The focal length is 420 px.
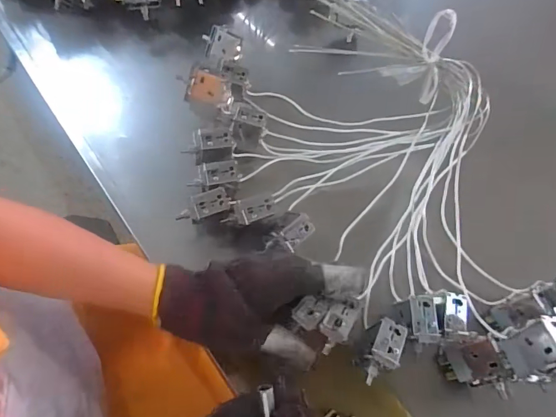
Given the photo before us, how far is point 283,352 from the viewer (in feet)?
1.115

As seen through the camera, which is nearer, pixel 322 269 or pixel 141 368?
pixel 322 269

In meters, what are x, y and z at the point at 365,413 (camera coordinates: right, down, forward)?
(0.076, 0.182, 0.376)

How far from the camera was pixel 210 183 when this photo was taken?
412 mm

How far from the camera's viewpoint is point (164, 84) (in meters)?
0.597

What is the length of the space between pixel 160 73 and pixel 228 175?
26.2 cm

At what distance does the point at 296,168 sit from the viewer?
0.493 metres

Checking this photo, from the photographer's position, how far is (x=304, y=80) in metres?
0.653

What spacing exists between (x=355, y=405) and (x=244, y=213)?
0.649 ft

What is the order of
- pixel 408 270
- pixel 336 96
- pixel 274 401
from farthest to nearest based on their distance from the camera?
1. pixel 336 96
2. pixel 408 270
3. pixel 274 401

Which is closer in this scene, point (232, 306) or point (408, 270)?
point (232, 306)

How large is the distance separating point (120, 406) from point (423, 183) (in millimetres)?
429

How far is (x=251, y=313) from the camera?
13.00 inches

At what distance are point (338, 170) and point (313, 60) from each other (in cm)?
23.1

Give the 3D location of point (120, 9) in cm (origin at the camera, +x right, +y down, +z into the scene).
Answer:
(-22.1, -27.8, 58.1)

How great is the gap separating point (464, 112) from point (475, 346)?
0.247m

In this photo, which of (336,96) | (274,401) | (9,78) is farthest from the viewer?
(9,78)

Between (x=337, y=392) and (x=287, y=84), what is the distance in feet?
1.474

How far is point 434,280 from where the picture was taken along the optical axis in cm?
45.2

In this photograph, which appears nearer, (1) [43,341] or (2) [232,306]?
(2) [232,306]

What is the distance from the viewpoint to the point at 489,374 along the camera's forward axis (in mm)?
373

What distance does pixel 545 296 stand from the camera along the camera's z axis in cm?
39.9

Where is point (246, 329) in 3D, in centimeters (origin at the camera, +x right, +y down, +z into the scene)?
(-2.6, 9.5, 32.8)
